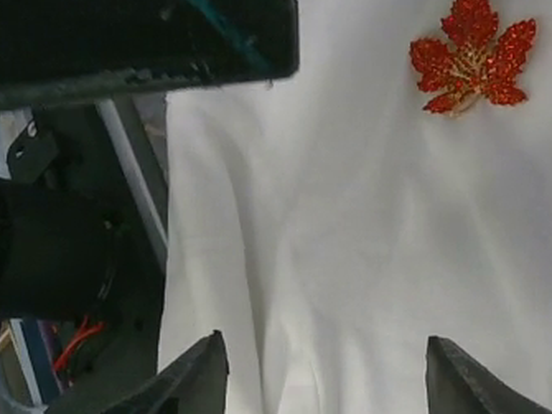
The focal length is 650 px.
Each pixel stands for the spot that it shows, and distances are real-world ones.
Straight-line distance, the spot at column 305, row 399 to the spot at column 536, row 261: ten centimetres.
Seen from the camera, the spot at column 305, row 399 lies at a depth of twenty-three centimetres.
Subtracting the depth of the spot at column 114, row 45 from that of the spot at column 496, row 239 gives eleven centimetres.
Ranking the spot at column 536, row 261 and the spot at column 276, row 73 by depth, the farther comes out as the spot at column 536, row 261.
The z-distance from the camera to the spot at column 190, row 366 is twelve centimetres.
